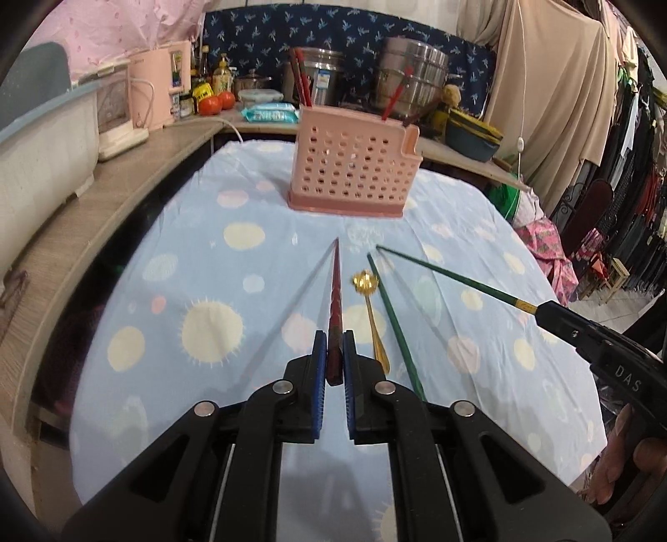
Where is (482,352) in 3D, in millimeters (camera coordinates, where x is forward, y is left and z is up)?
(244, -167, -92)

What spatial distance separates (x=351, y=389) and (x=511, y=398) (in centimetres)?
24.5

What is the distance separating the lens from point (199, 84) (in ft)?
2.31

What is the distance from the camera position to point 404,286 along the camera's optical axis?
0.29m

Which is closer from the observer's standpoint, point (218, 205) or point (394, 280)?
point (394, 280)

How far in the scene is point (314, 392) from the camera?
78 mm

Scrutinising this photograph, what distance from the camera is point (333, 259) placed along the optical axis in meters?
0.30

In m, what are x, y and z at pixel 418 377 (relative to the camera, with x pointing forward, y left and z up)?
(0.210, -0.077, -0.097)

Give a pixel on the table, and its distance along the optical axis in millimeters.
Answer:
[175, 234], 282 millimeters

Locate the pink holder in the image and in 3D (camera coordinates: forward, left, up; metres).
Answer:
(354, 171), at (0.330, -0.028, 0.134)

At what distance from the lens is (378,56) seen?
0.69 m

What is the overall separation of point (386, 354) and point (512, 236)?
0.45 metres

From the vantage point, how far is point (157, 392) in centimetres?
15.7

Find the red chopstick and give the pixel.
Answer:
(334, 300)

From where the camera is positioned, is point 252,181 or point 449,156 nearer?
point 252,181

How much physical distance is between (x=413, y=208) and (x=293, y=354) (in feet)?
1.11

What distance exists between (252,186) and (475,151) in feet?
2.64

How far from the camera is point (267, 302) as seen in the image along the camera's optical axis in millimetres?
245

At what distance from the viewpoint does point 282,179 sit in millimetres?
416

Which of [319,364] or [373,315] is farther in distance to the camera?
[373,315]
